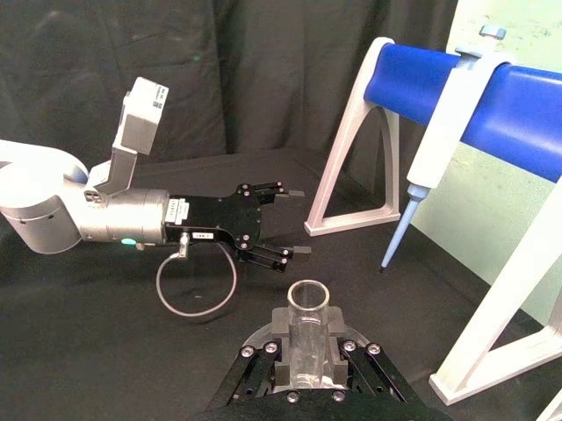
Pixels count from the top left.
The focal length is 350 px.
Find the depth of point column 202, row 187. Tell me briefly. About 0.664 m.
I'd like to know the distance between point column 482, row 213 and point column 83, row 258. Tell me briefly. Just about 0.783 m.
Could you check which is nearer to the camera, point column 352, row 106 or point column 305, row 223? Tell me briefly. Going with point column 352, row 106.
Looking at this photo, would you say point column 209, row 296 is nearer to the camera than point column 482, row 213? (yes/no) Yes.
I need to know if point column 72, row 71 is closer than 0.3 m to the camera. (yes/no) No.
What's the range from the camera to point column 83, row 258? Tell me briefly. Looks like 0.469 m.
Between point column 72, row 71 and point column 305, row 223, what's the distance? Tell me briefly. The distance is about 0.495 m.
